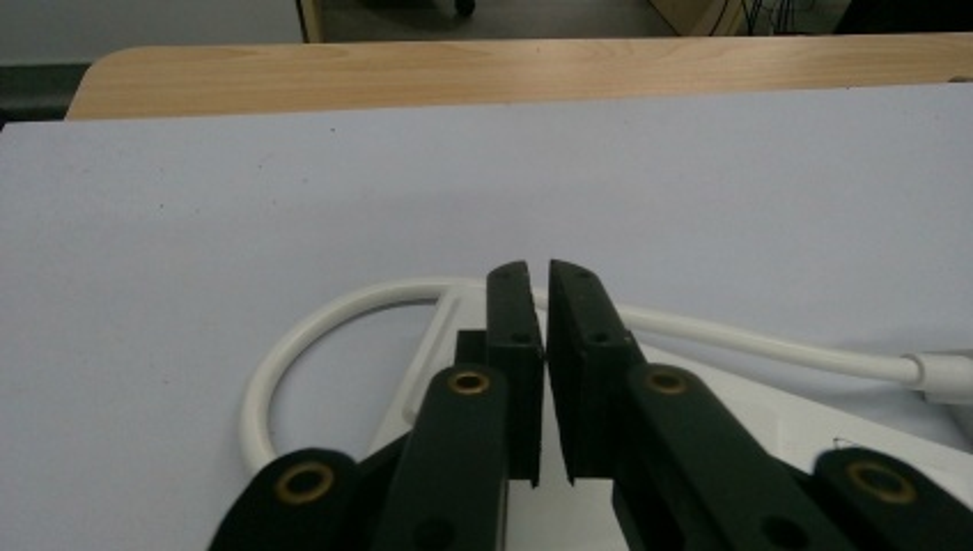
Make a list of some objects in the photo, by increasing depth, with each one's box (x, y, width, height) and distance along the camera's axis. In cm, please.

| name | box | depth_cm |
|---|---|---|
| white power strip | [372, 285, 601, 266] | 12.3 |
| white cable | [239, 278, 686, 195] | 12.5 |
| white plug | [904, 351, 69, 55] | 14.1 |

